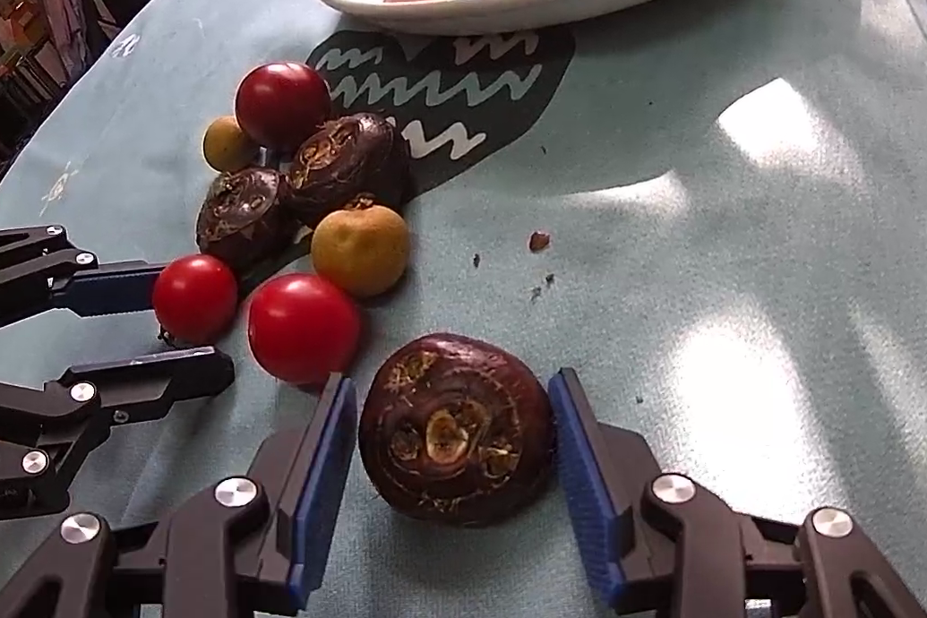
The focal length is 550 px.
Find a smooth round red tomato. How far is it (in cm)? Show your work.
Pixel: (304, 328)
Edges: (247, 329), (361, 329)
Size in the image = 361 - 247 = 114 px
Actual size ~ 3.1 cm
Depth = focal length * actual size / size in the image = 550 * 3.1 / 114 = 15.0 cm
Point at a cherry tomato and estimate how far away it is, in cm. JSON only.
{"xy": [194, 291], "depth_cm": 16.3}
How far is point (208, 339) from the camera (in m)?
0.168
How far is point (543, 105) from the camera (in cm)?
18.7
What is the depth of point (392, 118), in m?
0.216
